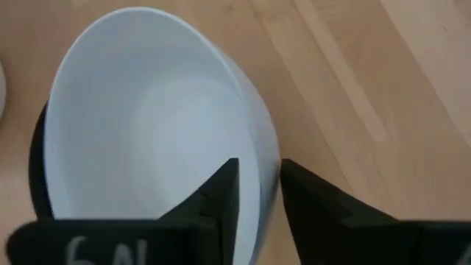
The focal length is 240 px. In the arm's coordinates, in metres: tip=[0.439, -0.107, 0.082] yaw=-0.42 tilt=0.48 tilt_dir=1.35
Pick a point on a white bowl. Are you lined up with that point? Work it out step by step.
White bowl: pixel (157, 112)
Where the gripper would land: (260, 167)
Offset right in the image: about -0.073 m
Offset up in the image: about 0.039 m
Image right, in the arm's axes = (cos(yaw), sin(yaw)) = (cos(-0.42), sin(-0.42)) = (0.913, -0.408)
Image up, in the arm's axes = (-sin(yaw), cos(yaw)) = (0.408, 0.913)
Move = offset right * image right + offset up * image up = -0.073 * (0.913, -0.408) + 0.039 * (0.408, 0.913) = (-0.051, 0.065) m
Target = tip + move = (0.439, -0.107) + (-0.051, 0.065) = (0.388, -0.042) m
Length of the move = sqrt((-0.051)^2 + 0.065^2) = 0.083 m
Lined up (within 0.02 m)? 0.083 >= 0.02, so no
